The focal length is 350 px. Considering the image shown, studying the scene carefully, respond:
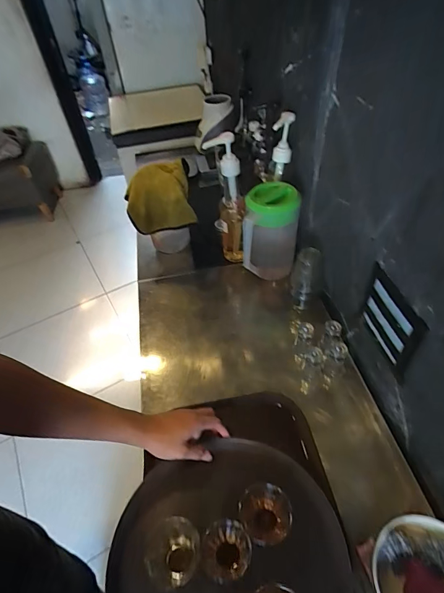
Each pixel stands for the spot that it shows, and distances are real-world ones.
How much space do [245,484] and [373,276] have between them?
0.42m

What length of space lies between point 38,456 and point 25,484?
0.10 meters

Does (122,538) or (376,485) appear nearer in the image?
(122,538)

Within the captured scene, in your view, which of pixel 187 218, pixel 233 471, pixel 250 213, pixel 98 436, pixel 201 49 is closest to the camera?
pixel 98 436

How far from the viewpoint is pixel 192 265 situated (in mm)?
1006

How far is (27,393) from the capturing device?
1.460ft

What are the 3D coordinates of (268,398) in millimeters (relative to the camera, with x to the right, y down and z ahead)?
(92, 200, 694)

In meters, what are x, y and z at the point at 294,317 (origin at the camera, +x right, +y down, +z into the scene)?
(0.182, 0.054, 0.893)

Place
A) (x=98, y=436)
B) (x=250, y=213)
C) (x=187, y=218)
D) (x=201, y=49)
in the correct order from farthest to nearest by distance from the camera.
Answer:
(x=201, y=49)
(x=187, y=218)
(x=250, y=213)
(x=98, y=436)

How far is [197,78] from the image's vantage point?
6.485 ft

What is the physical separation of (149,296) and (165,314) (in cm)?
8.4

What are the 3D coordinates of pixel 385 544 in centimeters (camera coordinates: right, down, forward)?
(22.4, 33.9, 48.4)

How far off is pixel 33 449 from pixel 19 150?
1.92 meters

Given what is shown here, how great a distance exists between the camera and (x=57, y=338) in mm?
2041

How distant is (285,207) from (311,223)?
107mm

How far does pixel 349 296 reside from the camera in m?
0.73

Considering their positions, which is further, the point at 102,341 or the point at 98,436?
the point at 102,341

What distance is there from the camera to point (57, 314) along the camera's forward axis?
2.05 metres

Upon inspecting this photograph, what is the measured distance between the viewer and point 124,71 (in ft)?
7.63

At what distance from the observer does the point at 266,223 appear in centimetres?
80.6

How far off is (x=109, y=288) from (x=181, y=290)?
1235mm

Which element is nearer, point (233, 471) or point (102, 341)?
point (233, 471)

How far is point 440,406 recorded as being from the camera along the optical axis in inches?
19.83
